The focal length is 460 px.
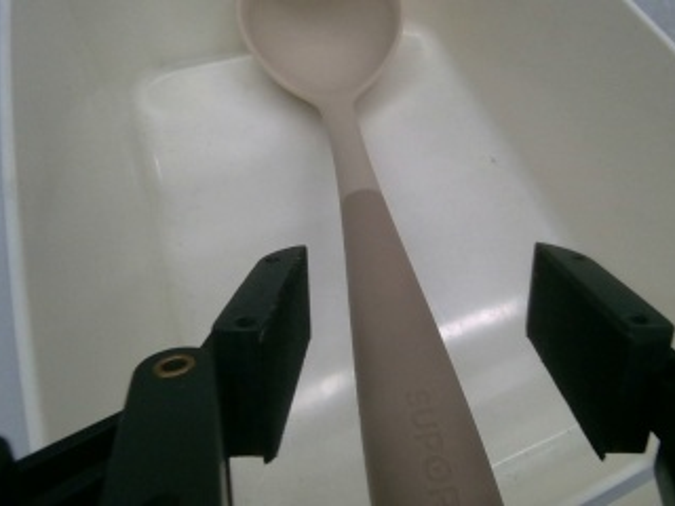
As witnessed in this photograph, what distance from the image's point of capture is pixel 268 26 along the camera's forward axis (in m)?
0.25

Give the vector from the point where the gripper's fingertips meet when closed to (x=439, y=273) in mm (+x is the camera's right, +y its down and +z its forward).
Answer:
(29, 2, 96)

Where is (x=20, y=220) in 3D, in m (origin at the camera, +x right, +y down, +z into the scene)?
(-0.073, -0.008, 0.111)

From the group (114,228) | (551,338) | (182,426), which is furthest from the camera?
(114,228)

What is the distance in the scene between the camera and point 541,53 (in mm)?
203

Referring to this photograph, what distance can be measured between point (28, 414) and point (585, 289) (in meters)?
0.10

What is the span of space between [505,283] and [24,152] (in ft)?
0.60

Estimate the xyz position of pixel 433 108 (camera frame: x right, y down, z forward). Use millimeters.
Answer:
(55, -82, 256)

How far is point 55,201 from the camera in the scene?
0.13 metres

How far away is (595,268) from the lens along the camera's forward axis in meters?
0.08

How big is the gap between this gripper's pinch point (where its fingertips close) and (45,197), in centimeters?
9.9

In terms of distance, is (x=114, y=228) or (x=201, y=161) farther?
(x=201, y=161)

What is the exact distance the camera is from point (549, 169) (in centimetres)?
21.6

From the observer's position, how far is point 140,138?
0.783 feet

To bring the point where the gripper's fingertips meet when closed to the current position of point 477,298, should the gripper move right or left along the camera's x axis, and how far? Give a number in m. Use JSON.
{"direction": "right", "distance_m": 0.045}

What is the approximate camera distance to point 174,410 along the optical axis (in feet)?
0.20

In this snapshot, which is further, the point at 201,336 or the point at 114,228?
the point at 201,336

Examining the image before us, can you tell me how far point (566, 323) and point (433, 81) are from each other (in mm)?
218

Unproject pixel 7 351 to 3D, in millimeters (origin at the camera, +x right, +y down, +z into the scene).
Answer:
(-133, 40, 195)

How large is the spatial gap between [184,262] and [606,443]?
18.0cm

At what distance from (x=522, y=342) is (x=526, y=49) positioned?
0.14 meters

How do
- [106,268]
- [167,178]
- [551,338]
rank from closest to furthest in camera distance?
[551,338] < [106,268] < [167,178]

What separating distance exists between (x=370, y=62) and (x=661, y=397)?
0.23 meters

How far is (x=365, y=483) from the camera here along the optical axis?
0.17m

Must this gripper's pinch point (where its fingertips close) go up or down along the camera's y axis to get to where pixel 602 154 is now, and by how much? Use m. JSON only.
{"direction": "up", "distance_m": 0.049}

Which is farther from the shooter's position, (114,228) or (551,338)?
(114,228)

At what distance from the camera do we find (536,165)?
0.22 m
